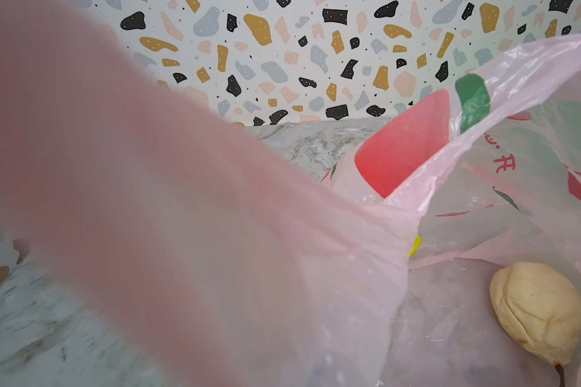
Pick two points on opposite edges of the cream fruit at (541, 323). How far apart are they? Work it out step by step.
Physical size ≈ 6.8 cm
Edge pixels: (518, 344), (577, 291)
Apparent size = √((577 - 518)² + (344 - 291)²) = 79 px
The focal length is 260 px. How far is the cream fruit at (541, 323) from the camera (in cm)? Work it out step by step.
Depth = focal length · physical size / apparent size = 260 · 6.8 / 79 = 22.4 cm
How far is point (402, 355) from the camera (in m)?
0.251
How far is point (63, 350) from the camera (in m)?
0.261
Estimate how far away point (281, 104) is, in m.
0.622
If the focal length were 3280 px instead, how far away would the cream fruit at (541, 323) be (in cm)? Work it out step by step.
Depth = focal length · physical size / apparent size = 3280 · 6.8 / 79 = 282.3 cm
